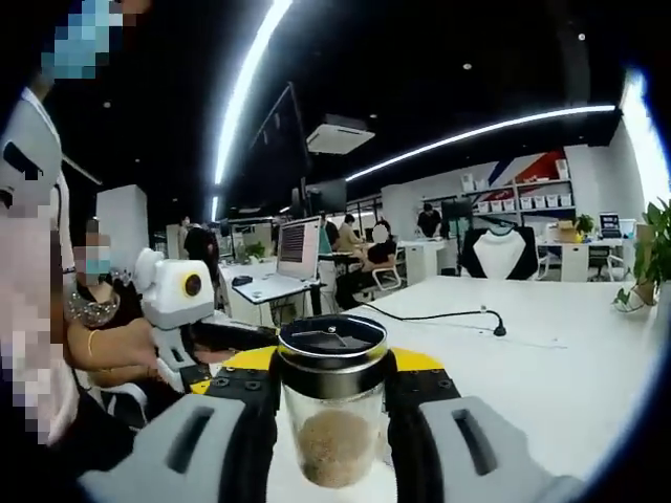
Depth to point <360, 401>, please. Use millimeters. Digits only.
84

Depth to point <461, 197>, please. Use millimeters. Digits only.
4546

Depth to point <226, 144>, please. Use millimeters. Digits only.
2903

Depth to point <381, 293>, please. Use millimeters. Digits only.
2232

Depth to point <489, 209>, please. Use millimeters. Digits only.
4030

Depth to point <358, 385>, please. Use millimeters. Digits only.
83

